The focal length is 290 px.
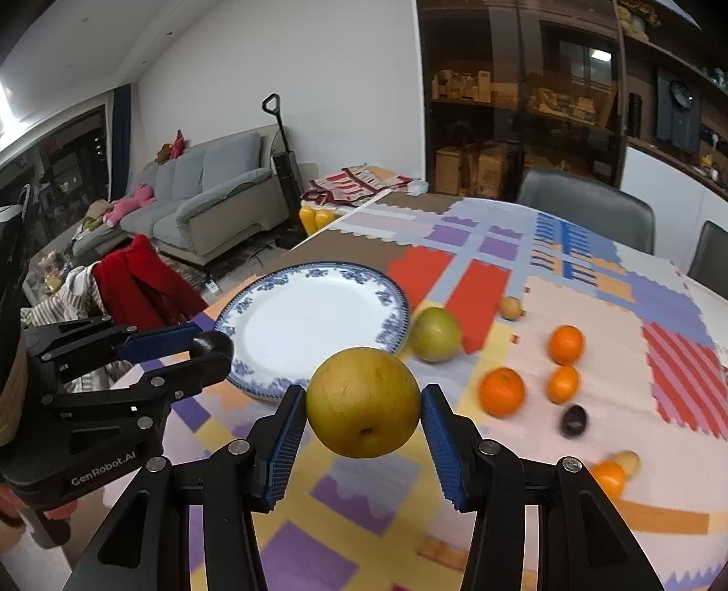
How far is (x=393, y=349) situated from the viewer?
0.257 m

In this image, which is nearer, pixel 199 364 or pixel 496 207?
pixel 199 364

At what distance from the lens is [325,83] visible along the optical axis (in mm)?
1468

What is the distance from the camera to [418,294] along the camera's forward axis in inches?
13.62

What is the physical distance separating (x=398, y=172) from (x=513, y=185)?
2.316 feet

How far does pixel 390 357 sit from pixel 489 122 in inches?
52.58

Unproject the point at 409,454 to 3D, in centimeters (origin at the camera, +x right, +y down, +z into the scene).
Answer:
(3.3, 11.6, 19.1)

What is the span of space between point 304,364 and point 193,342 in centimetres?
12.6

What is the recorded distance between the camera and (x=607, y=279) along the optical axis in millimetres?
348

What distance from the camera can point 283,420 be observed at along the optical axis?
0.289ft

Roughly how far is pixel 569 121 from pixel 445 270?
1.026m

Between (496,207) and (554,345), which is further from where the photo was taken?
(496,207)

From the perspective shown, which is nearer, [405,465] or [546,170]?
[405,465]

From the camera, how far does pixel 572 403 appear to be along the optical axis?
0.202 metres

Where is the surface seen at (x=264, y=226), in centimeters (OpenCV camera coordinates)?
(-73.4, -51.7, 204.0)

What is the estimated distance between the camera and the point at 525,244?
0.436 metres

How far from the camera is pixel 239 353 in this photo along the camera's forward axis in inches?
10.79
